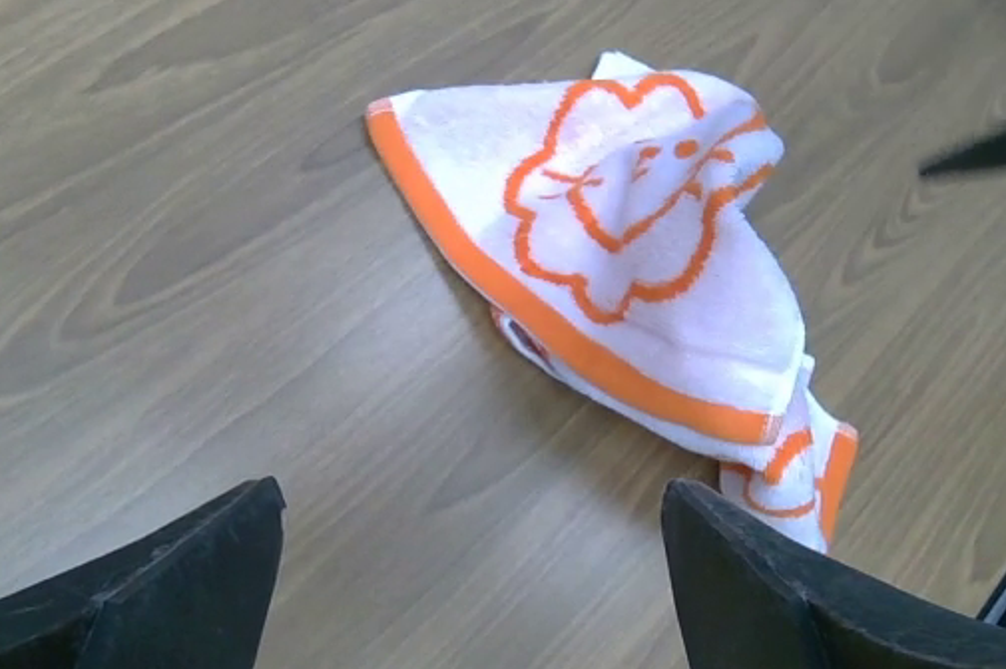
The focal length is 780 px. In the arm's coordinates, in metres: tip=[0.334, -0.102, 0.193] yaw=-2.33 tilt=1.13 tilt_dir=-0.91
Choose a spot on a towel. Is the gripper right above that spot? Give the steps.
Towel: at (586, 200)
Where the gripper would land: (353, 540)
Gap right in the picture ≈ 0.091 m
Gap up in the picture ≈ 0.145 m
Picture right, in the arm's axes = (cos(yaw), sin(yaw)) = (cos(-2.33), sin(-2.33)) = (-0.688, -0.725)
Picture up, in the arm's axes = (-sin(yaw), cos(yaw)) = (0.725, -0.688)
Move = gap right * picture right + gap up * picture up = 0.091 * (-0.688, -0.725) + 0.145 * (0.725, -0.688) = (0.043, -0.166) m
New position = tip + move = (0.334, -0.102) + (0.043, -0.166) = (0.377, -0.268) m
Distance to move = sqrt(0.043^2 + (-0.166)^2) = 0.171 m
Lined up (within 0.02 m)? 0.171 >= 0.02, so no
